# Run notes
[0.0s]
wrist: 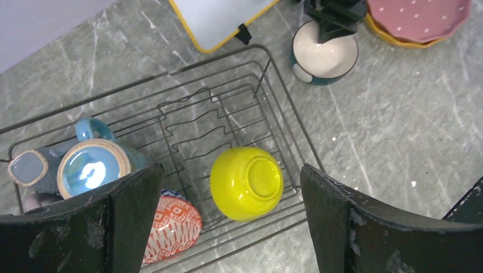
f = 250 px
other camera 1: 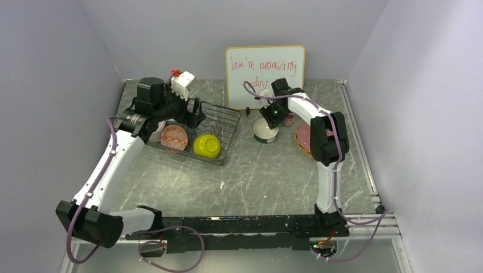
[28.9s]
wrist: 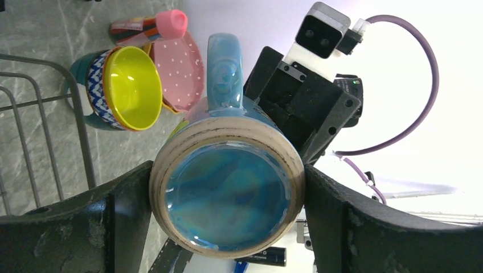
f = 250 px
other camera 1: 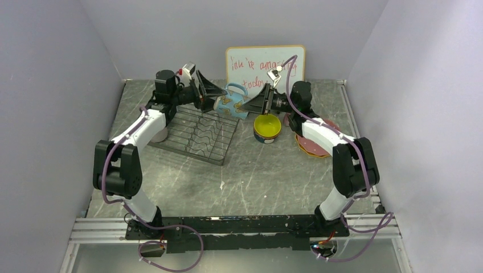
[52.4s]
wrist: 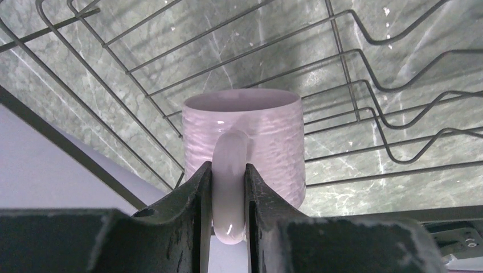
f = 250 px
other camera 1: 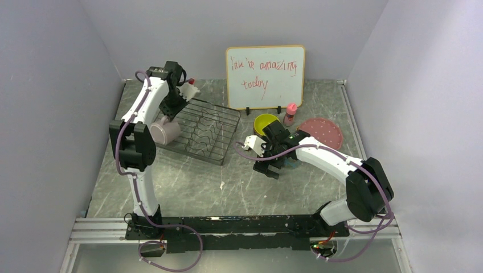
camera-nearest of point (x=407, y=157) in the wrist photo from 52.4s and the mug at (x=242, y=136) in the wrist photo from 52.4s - The mug at (x=242, y=136) in the wrist photo from 52.4s
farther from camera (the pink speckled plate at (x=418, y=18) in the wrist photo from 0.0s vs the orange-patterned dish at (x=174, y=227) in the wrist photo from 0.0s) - The pink speckled plate
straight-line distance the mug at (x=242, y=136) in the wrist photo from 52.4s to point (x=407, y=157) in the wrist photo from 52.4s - 24.8 centimetres
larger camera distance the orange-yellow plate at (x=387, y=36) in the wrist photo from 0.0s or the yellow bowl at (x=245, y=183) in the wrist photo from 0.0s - The orange-yellow plate
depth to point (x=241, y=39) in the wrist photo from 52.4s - 22.5 centimetres
